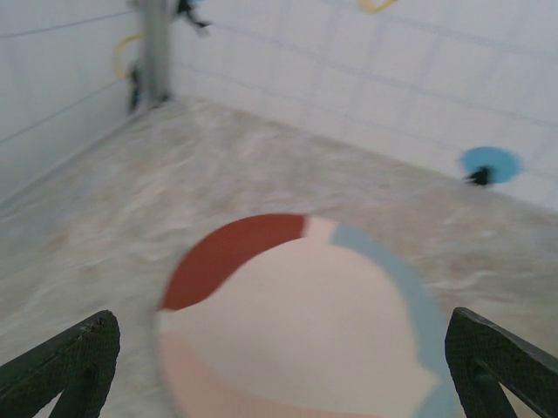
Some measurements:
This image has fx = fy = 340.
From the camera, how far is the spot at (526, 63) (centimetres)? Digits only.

44.7

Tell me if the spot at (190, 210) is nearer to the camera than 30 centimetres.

No

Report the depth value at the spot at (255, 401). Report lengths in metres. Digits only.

0.238

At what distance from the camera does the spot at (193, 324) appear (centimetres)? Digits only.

27.2

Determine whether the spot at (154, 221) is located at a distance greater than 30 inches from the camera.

No

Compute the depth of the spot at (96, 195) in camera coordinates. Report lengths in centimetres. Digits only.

36.6

